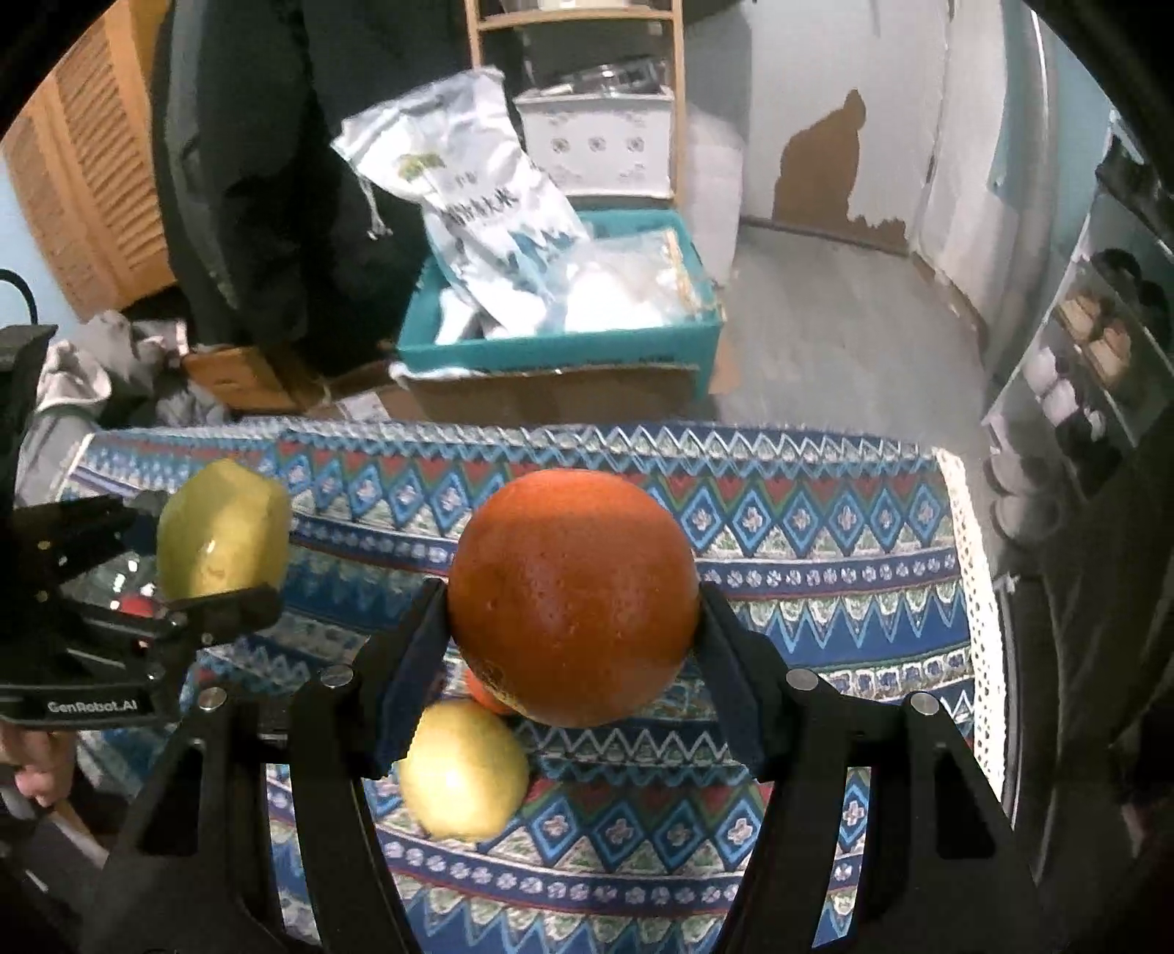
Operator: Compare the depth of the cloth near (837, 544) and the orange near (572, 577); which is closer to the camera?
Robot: The orange.
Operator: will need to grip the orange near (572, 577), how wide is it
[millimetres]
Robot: 58mm.
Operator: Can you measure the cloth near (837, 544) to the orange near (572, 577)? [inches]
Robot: 11in.
